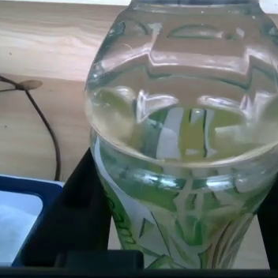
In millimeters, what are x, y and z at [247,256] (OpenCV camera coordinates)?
(96, 104, 218)

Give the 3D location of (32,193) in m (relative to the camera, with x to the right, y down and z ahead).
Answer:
(-0.079, 0.040, 0.199)

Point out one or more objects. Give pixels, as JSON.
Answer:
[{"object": "bottle", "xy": [191, 131]}]

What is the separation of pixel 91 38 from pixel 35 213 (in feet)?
1.22

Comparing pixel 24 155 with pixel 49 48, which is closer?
pixel 24 155

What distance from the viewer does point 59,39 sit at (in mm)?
491

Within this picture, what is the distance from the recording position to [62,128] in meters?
0.40

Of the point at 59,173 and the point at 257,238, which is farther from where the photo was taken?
the point at 59,173

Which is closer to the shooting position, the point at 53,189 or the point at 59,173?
the point at 53,189

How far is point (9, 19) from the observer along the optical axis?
495mm

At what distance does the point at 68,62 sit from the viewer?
0.51 meters

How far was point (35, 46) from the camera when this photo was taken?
0.51 metres

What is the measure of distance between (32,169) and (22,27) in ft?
1.02

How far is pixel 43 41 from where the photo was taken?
0.50 meters

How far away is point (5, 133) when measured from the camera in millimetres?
394

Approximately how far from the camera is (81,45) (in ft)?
1.59

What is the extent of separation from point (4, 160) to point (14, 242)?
0.653 feet

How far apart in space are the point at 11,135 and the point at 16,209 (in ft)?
0.75
